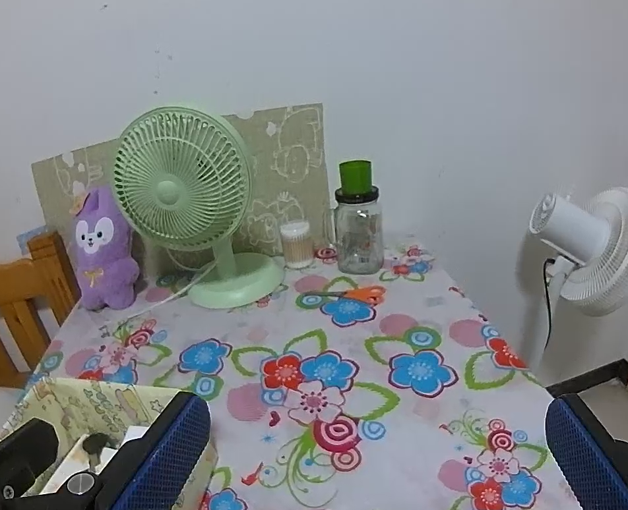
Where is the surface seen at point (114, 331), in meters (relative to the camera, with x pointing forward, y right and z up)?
(0.615, -0.339, -0.121)

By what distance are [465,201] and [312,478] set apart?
66.1 cm

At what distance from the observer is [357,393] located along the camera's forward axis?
434 mm

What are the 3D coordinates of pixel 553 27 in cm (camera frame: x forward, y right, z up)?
(66.2, 48.8, 50.8)

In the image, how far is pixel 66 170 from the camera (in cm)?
68.4

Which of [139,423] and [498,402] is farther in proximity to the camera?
[498,402]

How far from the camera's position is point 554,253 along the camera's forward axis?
879mm

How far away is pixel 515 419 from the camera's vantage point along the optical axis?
1.163ft

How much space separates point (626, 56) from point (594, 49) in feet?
0.384

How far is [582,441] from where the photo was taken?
0.238 ft

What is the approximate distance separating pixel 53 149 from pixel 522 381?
874 mm

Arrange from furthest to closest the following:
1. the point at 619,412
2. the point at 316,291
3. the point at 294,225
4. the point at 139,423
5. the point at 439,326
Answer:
the point at 619,412, the point at 294,225, the point at 316,291, the point at 439,326, the point at 139,423

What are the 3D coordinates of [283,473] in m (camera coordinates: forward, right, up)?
(0.346, -0.035, -0.205)

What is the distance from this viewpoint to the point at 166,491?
0.267 ft

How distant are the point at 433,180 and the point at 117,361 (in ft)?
2.170

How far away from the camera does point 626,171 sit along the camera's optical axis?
817 mm

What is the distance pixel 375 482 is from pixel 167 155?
0.458 metres

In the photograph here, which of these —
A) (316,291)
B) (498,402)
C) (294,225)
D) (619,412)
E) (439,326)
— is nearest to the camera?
(498,402)

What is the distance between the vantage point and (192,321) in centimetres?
61.6

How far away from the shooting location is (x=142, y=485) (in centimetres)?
7.2

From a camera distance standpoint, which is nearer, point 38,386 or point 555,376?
point 38,386

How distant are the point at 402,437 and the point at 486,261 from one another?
623mm

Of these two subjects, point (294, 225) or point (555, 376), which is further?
point (555, 376)
